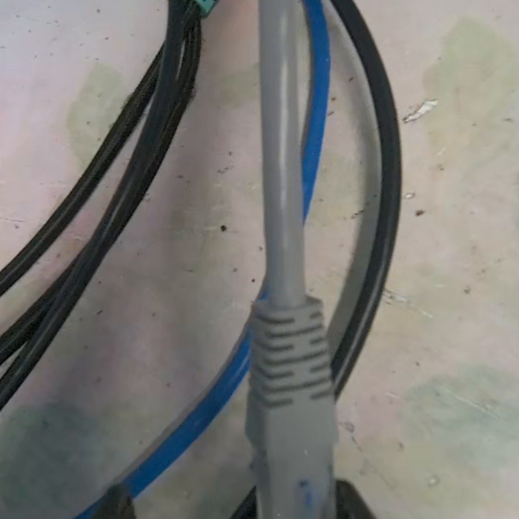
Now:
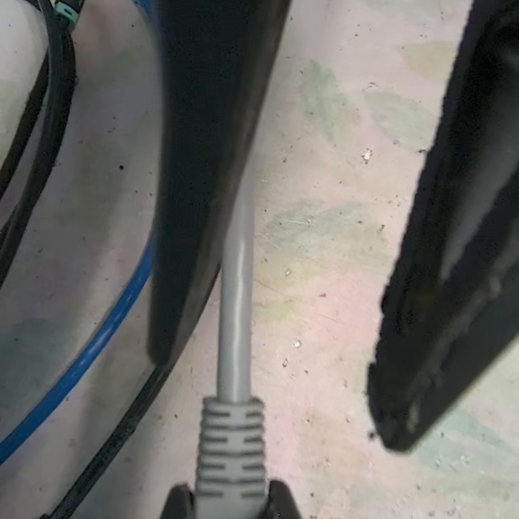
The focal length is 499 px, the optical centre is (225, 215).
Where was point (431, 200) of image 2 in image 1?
moved
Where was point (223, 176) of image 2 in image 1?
moved
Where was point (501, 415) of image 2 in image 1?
out of view
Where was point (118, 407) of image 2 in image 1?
out of view
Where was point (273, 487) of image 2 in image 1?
moved
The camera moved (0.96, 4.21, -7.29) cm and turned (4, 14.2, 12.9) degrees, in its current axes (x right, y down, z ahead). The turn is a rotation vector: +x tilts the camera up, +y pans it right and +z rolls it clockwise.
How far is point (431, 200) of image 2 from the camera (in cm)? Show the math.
Match in image 1: it moved, so can't triangulate
Estimated depth: about 7.9 cm
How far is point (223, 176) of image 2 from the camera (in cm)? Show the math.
Match in image 1: it moved, so can't triangulate
Estimated depth: about 5.6 cm
